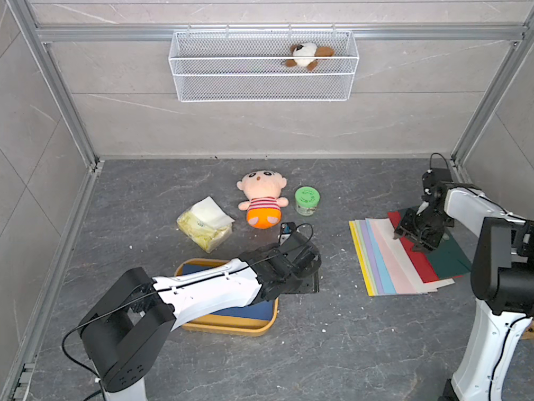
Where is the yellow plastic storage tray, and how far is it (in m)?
(244, 320), 0.865 m
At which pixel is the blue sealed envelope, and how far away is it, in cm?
(263, 310), 87.2 cm
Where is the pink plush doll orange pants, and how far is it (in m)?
(263, 187), 1.050 m
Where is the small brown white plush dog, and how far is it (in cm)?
(299, 50), 89.3 cm
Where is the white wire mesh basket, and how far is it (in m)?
(290, 65), 0.902 m
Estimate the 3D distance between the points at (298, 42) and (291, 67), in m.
0.077
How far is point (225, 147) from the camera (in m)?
1.238
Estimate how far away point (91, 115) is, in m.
1.144
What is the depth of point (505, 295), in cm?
56.7
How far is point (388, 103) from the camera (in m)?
1.110
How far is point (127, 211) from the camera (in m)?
1.100
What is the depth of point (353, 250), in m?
1.017
